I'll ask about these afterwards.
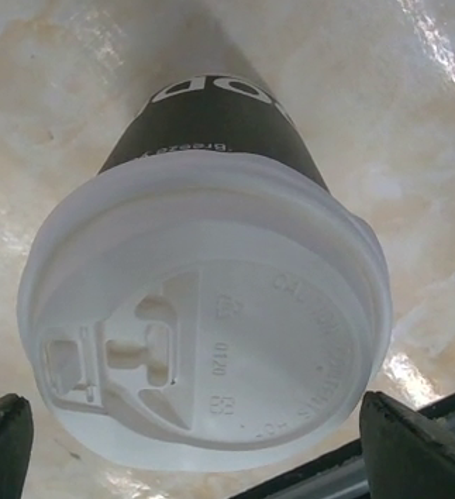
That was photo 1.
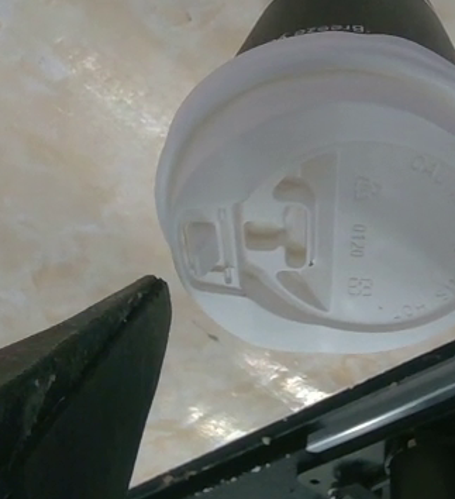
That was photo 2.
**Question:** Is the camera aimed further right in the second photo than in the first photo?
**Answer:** no

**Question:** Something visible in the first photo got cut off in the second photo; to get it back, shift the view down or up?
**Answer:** up

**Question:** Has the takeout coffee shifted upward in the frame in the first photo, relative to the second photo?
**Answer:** no

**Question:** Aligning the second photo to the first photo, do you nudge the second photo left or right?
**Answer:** left

